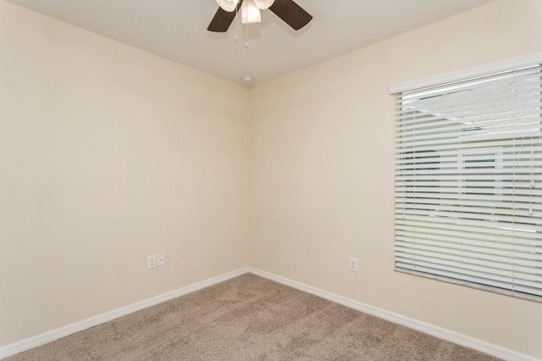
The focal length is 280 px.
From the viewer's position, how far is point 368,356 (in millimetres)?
1914

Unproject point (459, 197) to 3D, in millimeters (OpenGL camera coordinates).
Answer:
(1393, -128, -2074)

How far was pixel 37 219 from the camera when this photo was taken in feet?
6.71

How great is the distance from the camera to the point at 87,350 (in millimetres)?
1976

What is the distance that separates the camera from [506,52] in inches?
73.7

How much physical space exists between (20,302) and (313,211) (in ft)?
8.09

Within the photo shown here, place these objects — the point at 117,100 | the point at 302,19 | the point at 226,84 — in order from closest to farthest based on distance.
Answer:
the point at 302,19 < the point at 117,100 < the point at 226,84

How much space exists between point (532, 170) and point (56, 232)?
3.34 meters

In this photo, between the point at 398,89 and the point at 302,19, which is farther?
the point at 398,89

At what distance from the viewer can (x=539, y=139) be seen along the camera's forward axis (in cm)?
178

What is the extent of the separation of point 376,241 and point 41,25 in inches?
123

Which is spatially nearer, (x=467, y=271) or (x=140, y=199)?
(x=467, y=271)

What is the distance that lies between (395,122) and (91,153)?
2529 mm

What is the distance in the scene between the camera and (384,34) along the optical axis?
7.59ft

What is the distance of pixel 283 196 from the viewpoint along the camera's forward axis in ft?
10.6

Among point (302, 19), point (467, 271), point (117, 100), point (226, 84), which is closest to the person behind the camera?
point (302, 19)

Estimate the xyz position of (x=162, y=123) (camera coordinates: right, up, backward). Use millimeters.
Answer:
(-1066, 560, -2750)

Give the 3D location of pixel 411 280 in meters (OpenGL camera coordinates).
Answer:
(1.14, -0.82, -2.28)

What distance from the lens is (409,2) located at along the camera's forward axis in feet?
6.28

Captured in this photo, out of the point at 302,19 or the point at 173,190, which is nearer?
the point at 302,19

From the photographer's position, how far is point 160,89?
8.99ft

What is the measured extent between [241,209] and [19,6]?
8.68 ft

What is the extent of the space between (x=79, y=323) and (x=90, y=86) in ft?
6.21
